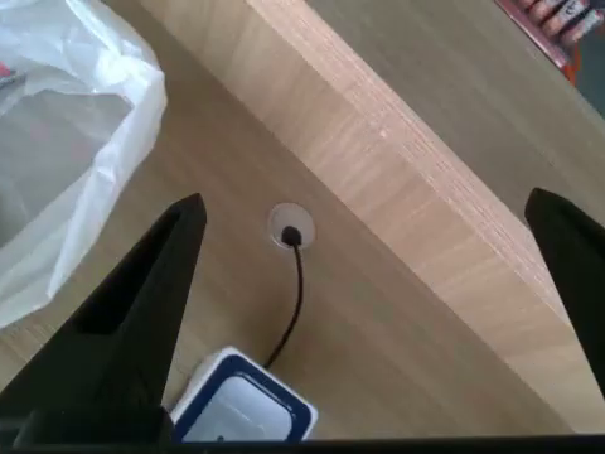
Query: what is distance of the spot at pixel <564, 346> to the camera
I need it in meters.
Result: About 0.395 m.
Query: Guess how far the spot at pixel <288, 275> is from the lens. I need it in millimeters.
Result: About 437 mm.
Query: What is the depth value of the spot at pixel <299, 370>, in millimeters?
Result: About 403 mm.
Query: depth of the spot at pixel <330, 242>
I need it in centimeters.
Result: About 47.5 cm.
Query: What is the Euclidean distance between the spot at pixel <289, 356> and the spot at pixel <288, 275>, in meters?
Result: About 0.083 m.
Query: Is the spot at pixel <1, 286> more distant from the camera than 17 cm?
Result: Yes.
